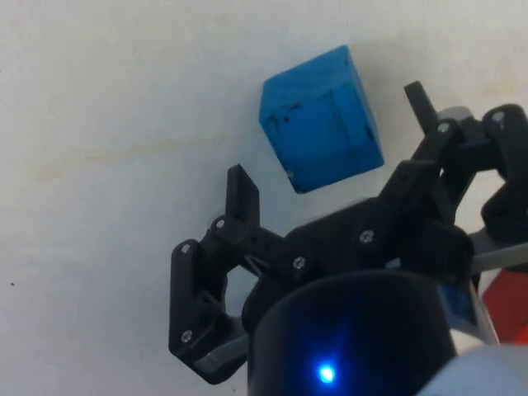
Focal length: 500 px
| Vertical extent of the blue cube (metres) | 0.053 |
